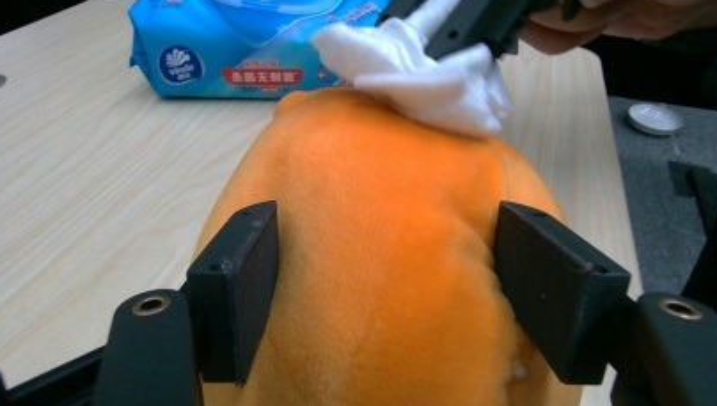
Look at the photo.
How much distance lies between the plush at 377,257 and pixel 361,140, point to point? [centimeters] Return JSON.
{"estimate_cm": 3.7}
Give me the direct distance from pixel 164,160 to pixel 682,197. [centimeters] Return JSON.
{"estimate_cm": 137.7}
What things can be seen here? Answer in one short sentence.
There is an orange plush, a white cloth, a blue packet of wipes, black gripper parts, part of a hand and a pale wooden table.
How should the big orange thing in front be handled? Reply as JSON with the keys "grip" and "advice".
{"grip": "gentle", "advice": "Squeeze it lightly from both sides, since it is soft and gives way under pressure."}
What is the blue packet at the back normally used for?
Holding wipes for cleaning
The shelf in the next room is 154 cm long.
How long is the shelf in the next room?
154 cm
